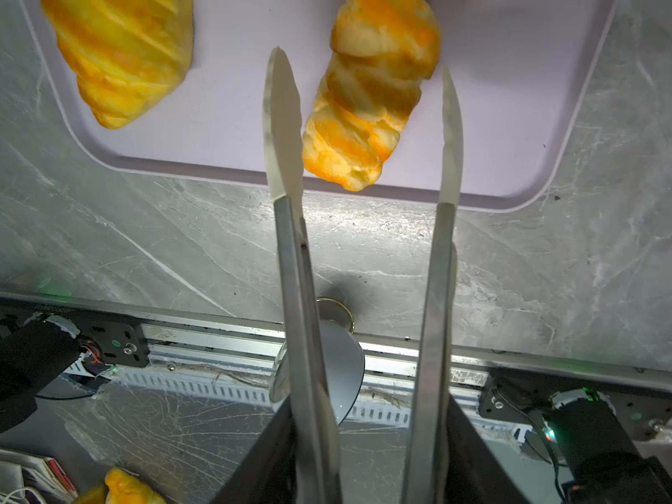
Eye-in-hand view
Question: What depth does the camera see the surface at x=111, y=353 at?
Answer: ~39 cm

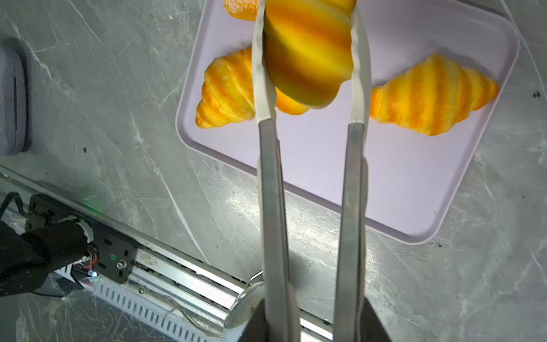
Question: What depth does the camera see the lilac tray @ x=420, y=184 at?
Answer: ~29 cm

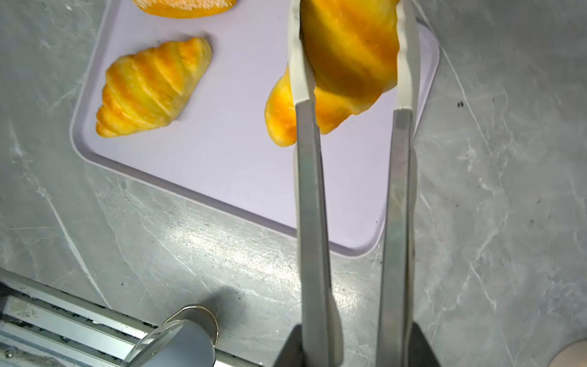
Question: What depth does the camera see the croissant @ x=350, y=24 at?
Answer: ~12 cm

